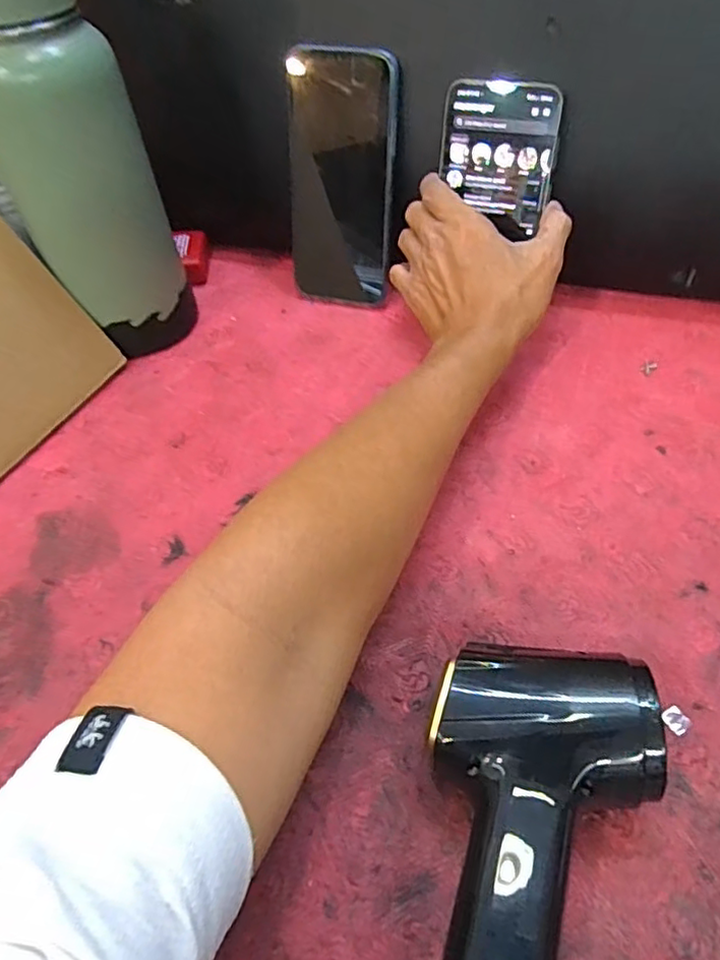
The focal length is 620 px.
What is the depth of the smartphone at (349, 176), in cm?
46.0
